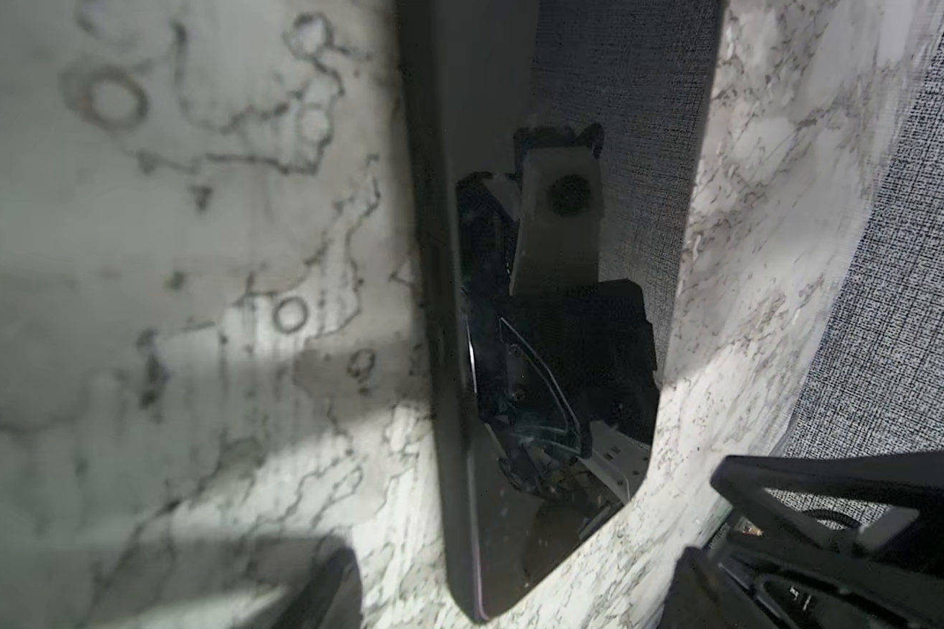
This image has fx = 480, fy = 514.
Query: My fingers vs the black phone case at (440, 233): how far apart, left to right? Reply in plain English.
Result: 1.1 cm to the left to line up with the black phone case at (440, 233).
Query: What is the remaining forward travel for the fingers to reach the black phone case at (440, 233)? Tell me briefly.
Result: Something like 1.4 cm.
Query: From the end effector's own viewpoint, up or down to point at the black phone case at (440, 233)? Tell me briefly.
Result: Move the hand up.
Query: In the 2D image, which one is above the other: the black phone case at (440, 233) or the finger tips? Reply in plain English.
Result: In the 2D image, the black phone case at (440, 233) is above the finger tips.
